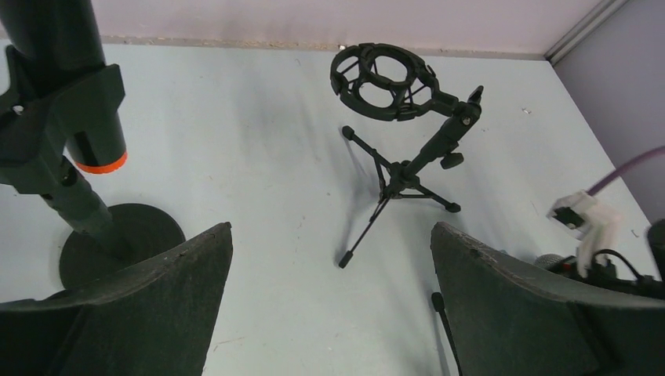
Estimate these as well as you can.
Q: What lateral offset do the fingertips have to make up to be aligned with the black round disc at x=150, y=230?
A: Should be 188 millimeters to the left.
